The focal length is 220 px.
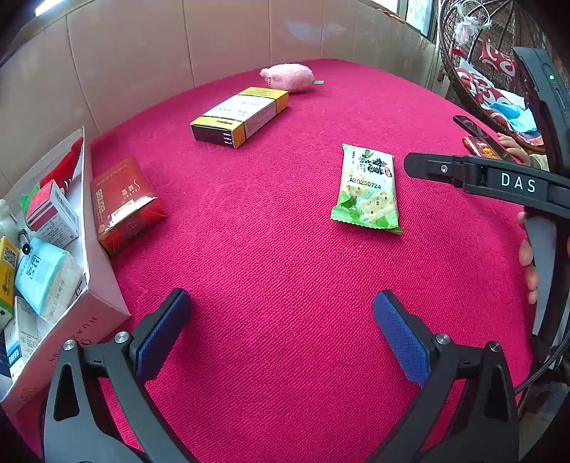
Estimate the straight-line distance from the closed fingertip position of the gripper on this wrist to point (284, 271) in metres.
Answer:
0.012

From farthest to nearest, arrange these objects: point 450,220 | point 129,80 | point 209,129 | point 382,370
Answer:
1. point 129,80
2. point 209,129
3. point 450,220
4. point 382,370

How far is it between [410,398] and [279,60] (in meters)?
0.615

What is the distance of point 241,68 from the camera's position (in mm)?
364

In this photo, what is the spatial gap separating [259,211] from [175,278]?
0.076m

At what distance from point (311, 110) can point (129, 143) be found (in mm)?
258

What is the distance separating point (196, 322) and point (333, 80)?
0.468m

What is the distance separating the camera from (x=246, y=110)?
0.211 metres

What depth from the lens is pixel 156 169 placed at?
0.194 m

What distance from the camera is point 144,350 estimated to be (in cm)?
6.2

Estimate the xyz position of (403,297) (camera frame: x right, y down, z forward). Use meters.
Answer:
(0.077, 0.041, 0.121)

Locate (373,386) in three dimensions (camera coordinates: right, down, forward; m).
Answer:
(0.050, 0.084, 0.092)

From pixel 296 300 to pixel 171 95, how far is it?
0.400 m

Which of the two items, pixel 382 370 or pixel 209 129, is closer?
pixel 382 370

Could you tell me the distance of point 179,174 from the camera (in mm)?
187

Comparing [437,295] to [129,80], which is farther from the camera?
[129,80]

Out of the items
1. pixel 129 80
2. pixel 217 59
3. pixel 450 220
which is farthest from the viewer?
pixel 217 59

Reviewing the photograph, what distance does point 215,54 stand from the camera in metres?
0.303

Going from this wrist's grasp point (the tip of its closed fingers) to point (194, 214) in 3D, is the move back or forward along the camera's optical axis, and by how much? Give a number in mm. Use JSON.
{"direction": "forward", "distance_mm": 29}

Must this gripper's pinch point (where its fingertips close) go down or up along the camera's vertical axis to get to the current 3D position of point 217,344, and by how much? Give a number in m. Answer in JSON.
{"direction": "down", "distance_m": 0.027}

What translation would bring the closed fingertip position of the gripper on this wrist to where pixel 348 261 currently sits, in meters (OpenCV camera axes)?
(0.043, -0.017, 0.007)

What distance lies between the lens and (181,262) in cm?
13.7

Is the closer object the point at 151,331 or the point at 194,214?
the point at 151,331

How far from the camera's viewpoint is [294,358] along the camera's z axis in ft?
0.342

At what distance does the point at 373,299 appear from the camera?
0.123 metres

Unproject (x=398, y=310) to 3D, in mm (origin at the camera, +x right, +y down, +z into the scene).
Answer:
(54, 36, 89)

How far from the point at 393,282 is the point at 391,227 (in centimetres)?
3.8
